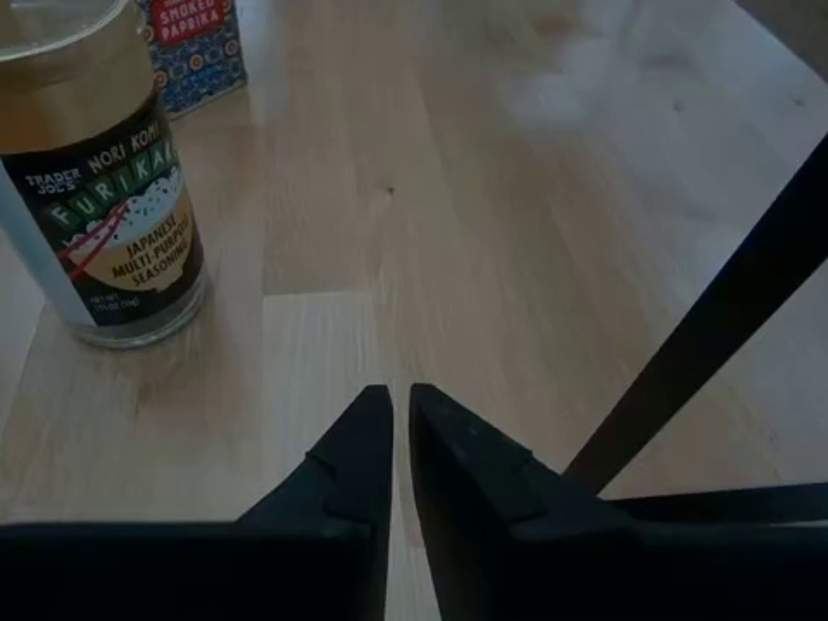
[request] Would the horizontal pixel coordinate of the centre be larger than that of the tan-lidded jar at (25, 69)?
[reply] yes
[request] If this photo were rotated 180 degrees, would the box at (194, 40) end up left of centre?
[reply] no
